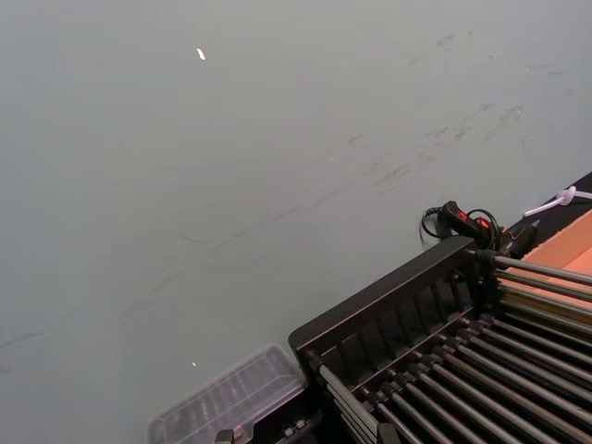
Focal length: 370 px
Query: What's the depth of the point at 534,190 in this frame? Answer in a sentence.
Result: The point at 534,190 lies at roughly 0.580m from the camera.
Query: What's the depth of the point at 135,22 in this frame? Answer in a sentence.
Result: The point at 135,22 lies at roughly 0.328m from the camera.
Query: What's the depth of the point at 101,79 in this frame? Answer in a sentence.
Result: The point at 101,79 lies at roughly 0.334m from the camera.
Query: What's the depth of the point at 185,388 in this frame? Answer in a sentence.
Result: The point at 185,388 lies at roughly 0.436m from the camera.
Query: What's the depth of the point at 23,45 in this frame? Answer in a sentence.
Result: The point at 23,45 lies at roughly 0.311m from the camera.
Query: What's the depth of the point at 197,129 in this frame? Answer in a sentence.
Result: The point at 197,129 lies at roughly 0.373m from the camera.
